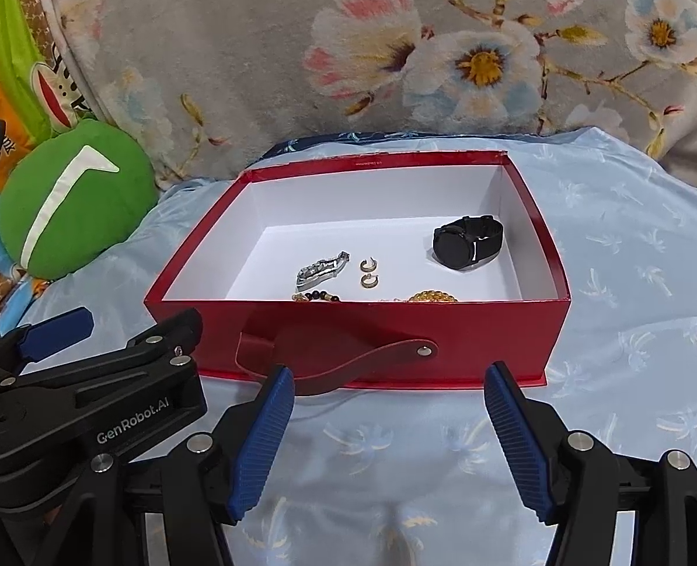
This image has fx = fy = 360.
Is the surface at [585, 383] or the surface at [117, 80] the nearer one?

That's the surface at [585, 383].

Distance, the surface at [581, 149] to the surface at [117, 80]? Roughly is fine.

It comes to 812 mm.

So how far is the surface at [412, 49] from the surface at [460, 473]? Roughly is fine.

507 mm or so.

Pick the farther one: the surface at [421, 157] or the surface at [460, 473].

The surface at [421, 157] is deeper.

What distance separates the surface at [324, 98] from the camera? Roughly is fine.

I'd say 511 mm.

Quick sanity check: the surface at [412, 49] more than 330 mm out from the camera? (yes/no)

Yes.

